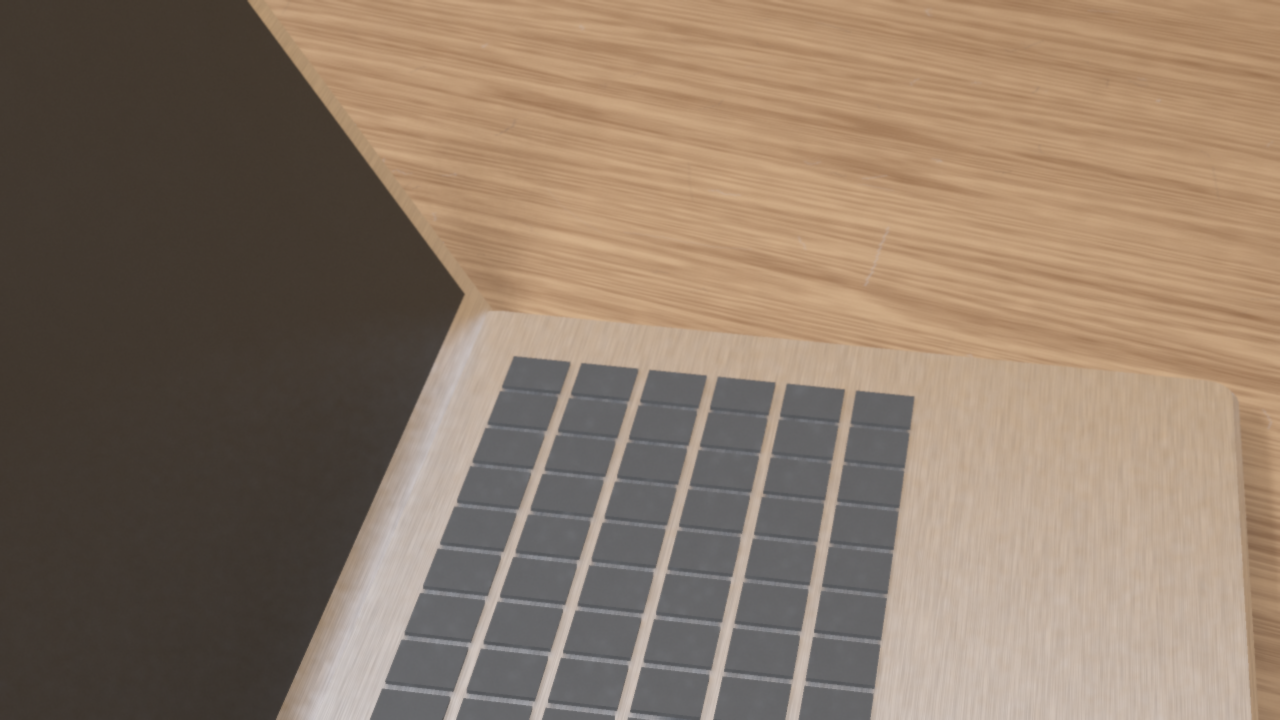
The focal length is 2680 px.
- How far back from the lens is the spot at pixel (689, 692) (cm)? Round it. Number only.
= 61
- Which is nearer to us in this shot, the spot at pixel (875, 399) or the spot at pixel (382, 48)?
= spot at pixel (875, 399)
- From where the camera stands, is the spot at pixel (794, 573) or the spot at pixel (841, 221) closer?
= spot at pixel (794, 573)
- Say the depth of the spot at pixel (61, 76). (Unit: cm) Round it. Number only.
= 63
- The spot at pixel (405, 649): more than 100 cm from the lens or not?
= Nope
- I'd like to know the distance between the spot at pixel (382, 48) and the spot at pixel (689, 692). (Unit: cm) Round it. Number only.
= 40
